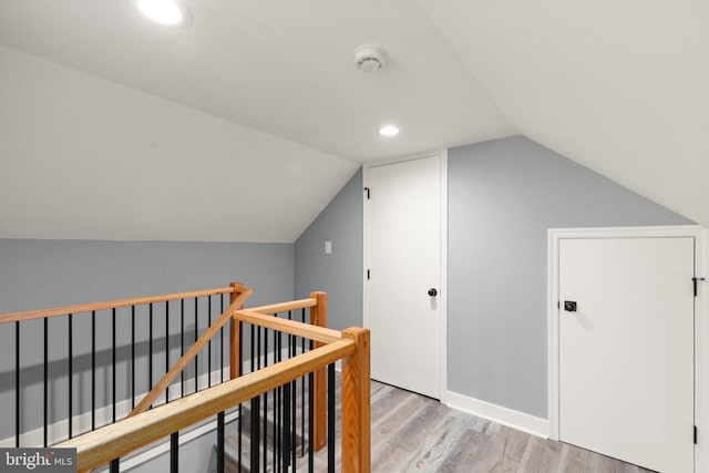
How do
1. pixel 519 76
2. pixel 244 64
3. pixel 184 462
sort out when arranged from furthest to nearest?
pixel 184 462, pixel 244 64, pixel 519 76

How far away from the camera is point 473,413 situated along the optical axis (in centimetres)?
258

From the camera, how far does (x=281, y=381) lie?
94cm

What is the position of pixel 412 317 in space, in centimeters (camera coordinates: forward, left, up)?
(293, -53, -73)

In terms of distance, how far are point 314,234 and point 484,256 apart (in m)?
1.90

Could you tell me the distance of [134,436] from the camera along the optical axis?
0.66 meters

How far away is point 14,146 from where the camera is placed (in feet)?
5.51

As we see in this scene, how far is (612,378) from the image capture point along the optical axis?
81.5 inches

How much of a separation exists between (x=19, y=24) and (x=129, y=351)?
2206 millimetres

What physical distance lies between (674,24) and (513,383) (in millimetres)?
2559

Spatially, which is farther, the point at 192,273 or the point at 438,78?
the point at 192,273

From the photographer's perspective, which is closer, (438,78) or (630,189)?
(438,78)

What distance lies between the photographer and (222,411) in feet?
2.69

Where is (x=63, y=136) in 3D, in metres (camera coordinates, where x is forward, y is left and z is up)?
(1.77, 1.59, 0.54)

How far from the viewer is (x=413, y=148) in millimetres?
2803

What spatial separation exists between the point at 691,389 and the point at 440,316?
1518mm

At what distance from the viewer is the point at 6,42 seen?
138 centimetres

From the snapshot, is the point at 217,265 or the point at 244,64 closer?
the point at 244,64

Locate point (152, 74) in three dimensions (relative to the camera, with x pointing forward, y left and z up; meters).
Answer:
(1.63, 1.02, 0.81)

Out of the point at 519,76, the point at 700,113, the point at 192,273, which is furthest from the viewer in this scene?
the point at 192,273

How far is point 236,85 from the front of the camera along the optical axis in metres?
1.73

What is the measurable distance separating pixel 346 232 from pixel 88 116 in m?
2.24

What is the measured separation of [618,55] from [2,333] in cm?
318
